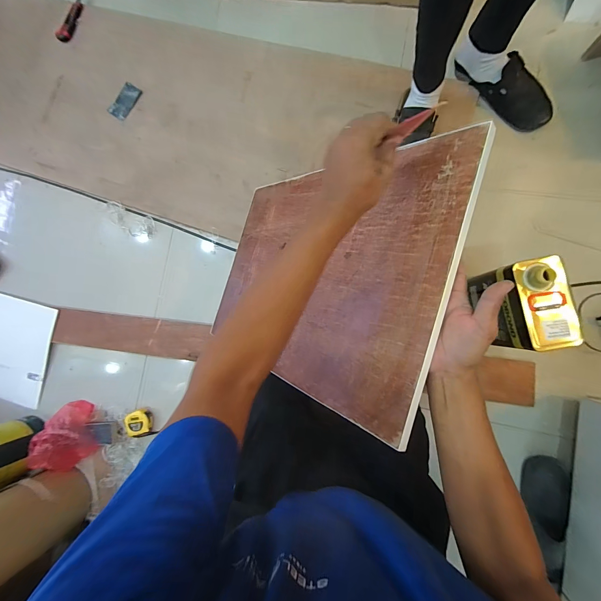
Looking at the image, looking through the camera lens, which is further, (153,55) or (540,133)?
(153,55)

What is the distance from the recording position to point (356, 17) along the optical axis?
0.874m

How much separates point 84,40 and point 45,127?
0.308m

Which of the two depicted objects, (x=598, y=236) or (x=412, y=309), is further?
(x=598, y=236)

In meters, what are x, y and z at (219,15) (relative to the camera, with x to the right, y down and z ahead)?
(-0.256, -0.906, 0.951)

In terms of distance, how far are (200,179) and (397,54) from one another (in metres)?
0.680

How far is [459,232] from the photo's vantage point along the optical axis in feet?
1.246

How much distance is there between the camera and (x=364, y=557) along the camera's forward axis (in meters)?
0.283

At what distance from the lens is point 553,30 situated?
0.792 meters

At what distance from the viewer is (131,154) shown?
0.923m

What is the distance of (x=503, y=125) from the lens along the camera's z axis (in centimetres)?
78.8

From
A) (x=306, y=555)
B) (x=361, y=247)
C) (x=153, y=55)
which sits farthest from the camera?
(x=153, y=55)

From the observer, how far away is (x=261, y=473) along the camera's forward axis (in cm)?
53.7

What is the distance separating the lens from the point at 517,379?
2.385 feet

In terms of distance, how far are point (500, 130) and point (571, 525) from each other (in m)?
0.952

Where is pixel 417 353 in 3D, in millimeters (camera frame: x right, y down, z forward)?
(149, 67, 379)

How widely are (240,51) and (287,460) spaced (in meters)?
1.090

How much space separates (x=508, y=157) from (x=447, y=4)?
1.393 feet

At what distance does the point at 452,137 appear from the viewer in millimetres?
425

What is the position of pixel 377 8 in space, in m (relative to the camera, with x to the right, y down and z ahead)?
(0.215, -0.816, 0.836)

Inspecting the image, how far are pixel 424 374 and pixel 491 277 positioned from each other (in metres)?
0.371

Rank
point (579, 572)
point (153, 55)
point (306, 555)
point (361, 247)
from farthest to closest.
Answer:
point (153, 55), point (579, 572), point (361, 247), point (306, 555)
